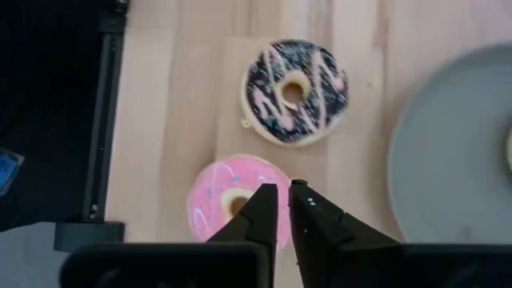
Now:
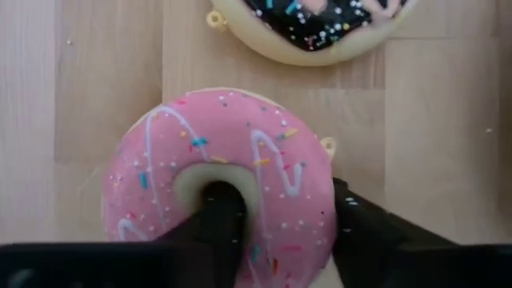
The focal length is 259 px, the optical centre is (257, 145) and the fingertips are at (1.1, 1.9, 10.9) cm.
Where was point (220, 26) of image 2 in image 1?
[249, 126]
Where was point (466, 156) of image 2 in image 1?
[366, 193]
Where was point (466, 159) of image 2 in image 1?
[366, 194]
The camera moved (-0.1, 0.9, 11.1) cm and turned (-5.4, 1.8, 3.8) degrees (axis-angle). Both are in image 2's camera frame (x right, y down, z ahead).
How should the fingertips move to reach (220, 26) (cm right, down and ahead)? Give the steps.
In image 1: (249, 126)
Lens distortion: small
Corrected for the turn = (249, 126) rotated by (5.4, -1.8, -3.8) degrees = (239, 102)
Shift in y = 102 - 26 = 76 px
Pixels from centre = 102 - 145 = -43 px
Depth = (focal length * move down - pixels from centre * move ahead) / shift = (259 * 0.9 - (-43) * 11.1) / 76 = (233.1 - (-477.3)) / 76 = 710.4 / 76 = 9.3 cm
Right of the camera = (x - centre x) * depth / focal length = (220 - 257) * 9.3 / 259 = -1.3 cm
Down from the camera = (y - centre y) * depth / focal length = (26 - 145) * 9.3 / 259 = -4.3 cm
From the fingertips = (right, down, depth) - fingertips = (-1.3, -4.3, 9.3) - (1.1, 1.9, 10.9) = (-2.4, -6.2, -1.6) cm
Between the fingers? no
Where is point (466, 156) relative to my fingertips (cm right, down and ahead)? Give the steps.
In image 1: (366, 193)
Lens distortion: small
Corrected for the turn = (366, 193) rotated by (5.4, -1.8, -3.8) degrees = (357, 161)
Shift in x = 357 - 466 = -109 px
Pixels from centre = 357 - 257 = 100 px
Depth = (focal length * move right - pixels from centre * move ahead) / shift = (259 * (-0.1) - 100 * 11.1) / (-109) = (-25.9 - 1110) / (-109) = -1135.9 / (-109) = 10.4 cm
Right of the camera = (x - centre x) * depth / focal length = (466 - 257) * 10.4 / 259 = 8.4 cm
Down from the camera = (y - centre y) * depth / focal length = (156 - 145) * 10.4 / 259 = 0.4 cm
From the fingertips = (right, down, depth) - fingertips = (8.4, 0.4, 10.4) - (1.1, 1.9, 10.9) = (7.3, -1.5, -0.5) cm
Between the fingers? no
